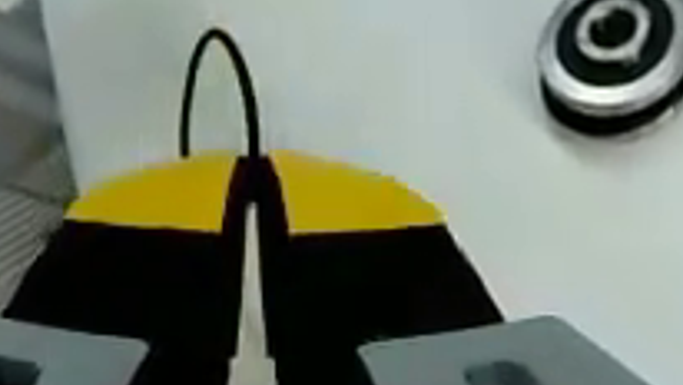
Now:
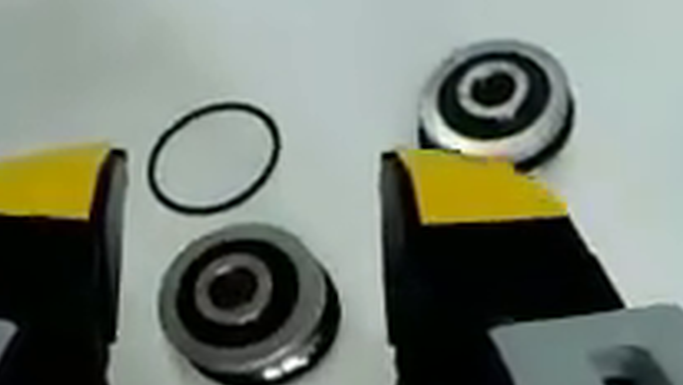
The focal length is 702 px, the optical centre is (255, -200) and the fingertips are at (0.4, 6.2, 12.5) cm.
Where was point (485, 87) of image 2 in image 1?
[604, 29]
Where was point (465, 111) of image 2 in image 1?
[586, 57]
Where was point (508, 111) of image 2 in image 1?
[632, 51]
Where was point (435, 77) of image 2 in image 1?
[551, 25]
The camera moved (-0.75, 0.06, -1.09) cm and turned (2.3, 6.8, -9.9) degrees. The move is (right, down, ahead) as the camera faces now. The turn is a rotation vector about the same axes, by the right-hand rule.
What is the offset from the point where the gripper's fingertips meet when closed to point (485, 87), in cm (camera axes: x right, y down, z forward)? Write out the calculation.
Match in image 1: (604, 29)
Lens distortion: too large to triangulate
Depth by eye: about 16.9 cm
Right of the camera: about 6.1 cm
Down from the camera: about 7.7 cm
From the fingertips = (right, down, depth) - fingertips = (6.1, 7.7, 16.9) - (0.4, 6.2, 12.5) = (5.7, 1.5, 4.4) cm
Between the fingers? no
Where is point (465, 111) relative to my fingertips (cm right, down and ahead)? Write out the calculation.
Match in image 1: (586, 57)
Lens distortion: too large to triangulate
Depth by eye: about 16.4 cm
Right of the camera: about 5.5 cm
Down from the camera: about 8.1 cm
From the fingertips = (right, down, depth) - fingertips = (5.5, 8.1, 16.4) - (0.4, 6.2, 12.5) = (5.1, 1.9, 3.9) cm
Between the fingers? no
